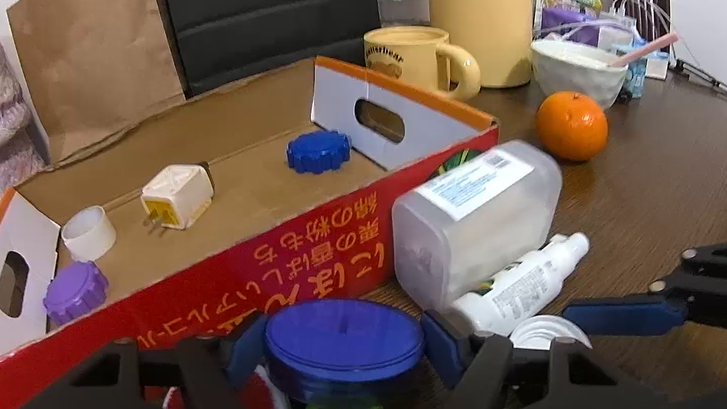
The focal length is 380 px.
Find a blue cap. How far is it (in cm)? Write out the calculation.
Position in the image: (318, 151)
Edges: (286, 158), (350, 145)
Apparent size = sqrt((350 - 286)^2 + (158 - 145)^2) = 65 px
Physical size: about 5.4 cm
Distance = focal length * physical size / apparent size = 380 * 5.4 / 65 = 31.6 cm
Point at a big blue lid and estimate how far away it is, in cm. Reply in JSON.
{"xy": [345, 338], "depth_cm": 12.8}
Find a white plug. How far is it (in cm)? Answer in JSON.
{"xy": [178, 195], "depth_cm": 25.1}
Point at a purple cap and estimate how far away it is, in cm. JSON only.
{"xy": [75, 293], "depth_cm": 19.8}
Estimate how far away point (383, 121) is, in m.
0.289
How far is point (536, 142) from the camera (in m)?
0.307
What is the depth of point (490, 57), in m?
0.396
